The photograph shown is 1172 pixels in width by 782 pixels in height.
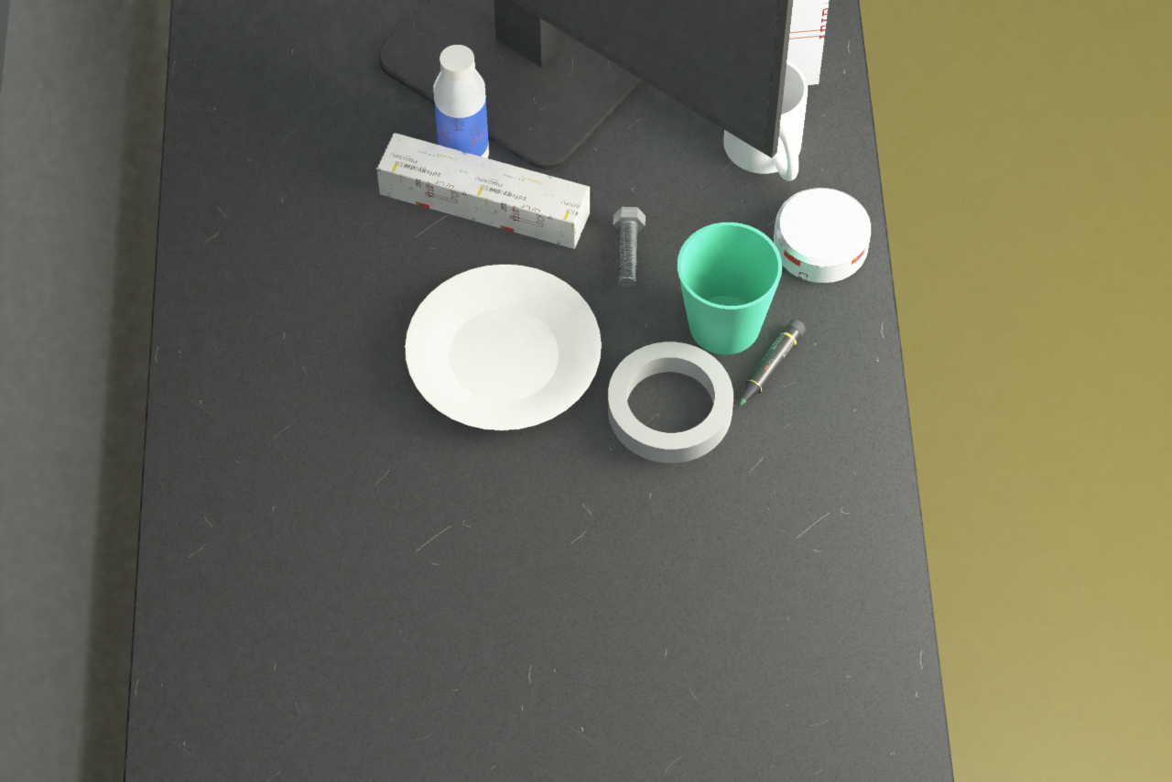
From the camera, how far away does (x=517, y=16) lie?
231.6 centimetres

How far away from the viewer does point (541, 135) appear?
2.313m

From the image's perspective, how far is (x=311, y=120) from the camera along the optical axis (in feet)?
7.661

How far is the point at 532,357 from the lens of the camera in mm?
2195

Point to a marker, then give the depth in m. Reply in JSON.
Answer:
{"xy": [773, 359], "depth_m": 2.180}

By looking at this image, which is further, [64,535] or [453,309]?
[453,309]

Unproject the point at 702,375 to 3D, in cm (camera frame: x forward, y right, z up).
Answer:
(217.3, 10.1, 1.3)

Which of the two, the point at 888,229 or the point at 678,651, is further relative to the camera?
the point at 888,229

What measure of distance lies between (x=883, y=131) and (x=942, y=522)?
0.575 m

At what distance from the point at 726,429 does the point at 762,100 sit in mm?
282

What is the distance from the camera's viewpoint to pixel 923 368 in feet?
10.048

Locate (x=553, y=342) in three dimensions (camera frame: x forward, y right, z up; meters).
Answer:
(2.203, -0.029, 0.042)

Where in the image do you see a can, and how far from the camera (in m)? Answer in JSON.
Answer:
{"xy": [822, 234], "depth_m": 2.224}

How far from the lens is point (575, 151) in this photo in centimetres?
231.0

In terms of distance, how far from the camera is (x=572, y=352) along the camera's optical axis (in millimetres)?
2191

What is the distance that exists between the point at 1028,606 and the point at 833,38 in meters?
0.823

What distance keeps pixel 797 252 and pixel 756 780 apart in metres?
0.488

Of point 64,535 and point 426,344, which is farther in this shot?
point 426,344

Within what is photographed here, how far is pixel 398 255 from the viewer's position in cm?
225.6
